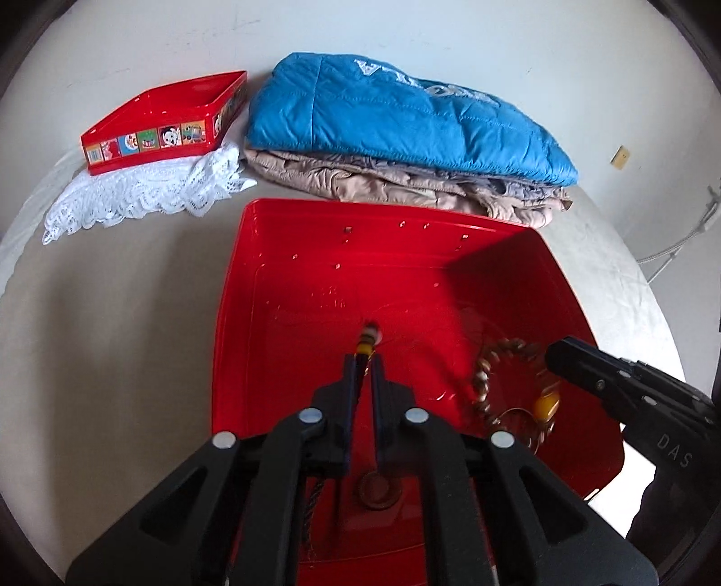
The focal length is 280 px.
Q1. From the camera's point of view, is pixel (171, 323) more than 80 millimetres away?
[a] No
[b] Yes
A1. b

Q2. Quick sanity check: pixel (159, 318) more than 80 millimetres out from the camera?
[a] No
[b] Yes
A2. b

Q3. Pixel (347, 122): less than 500 millimetres from camera?
[a] No
[b] Yes
A3. b

